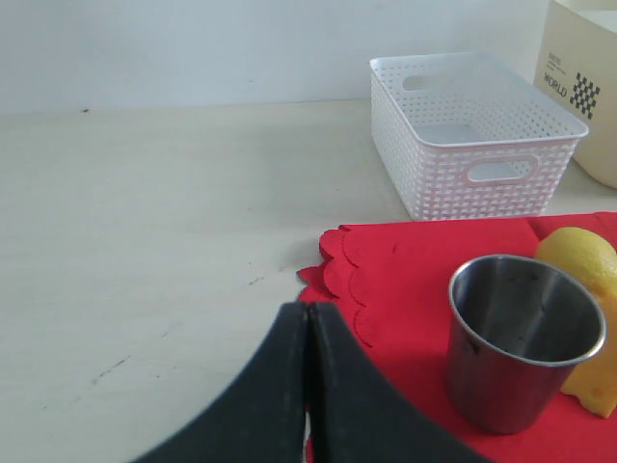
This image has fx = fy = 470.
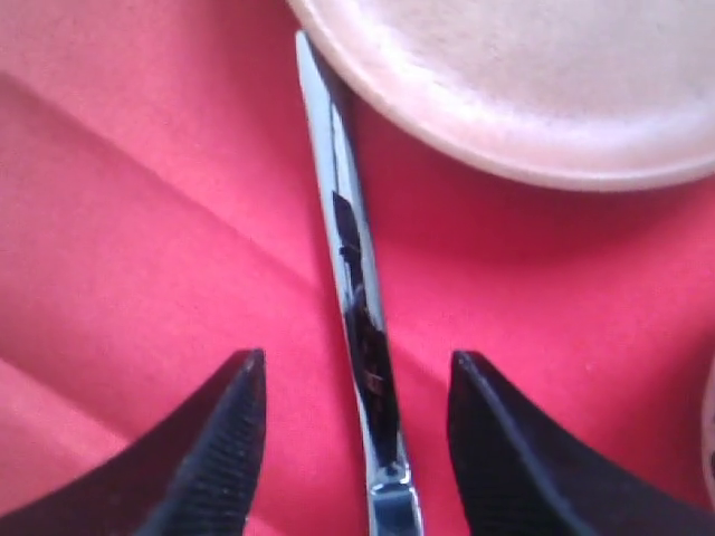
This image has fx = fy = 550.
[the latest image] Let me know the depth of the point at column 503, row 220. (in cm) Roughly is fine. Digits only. 13
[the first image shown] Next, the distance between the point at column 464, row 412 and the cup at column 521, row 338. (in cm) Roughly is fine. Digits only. 6
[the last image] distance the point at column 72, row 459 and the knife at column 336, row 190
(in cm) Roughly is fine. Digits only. 9
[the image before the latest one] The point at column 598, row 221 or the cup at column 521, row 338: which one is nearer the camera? cup at column 521, row 338
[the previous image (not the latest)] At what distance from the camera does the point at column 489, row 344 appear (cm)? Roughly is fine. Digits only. 24
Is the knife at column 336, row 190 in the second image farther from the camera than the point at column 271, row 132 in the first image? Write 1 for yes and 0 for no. 0
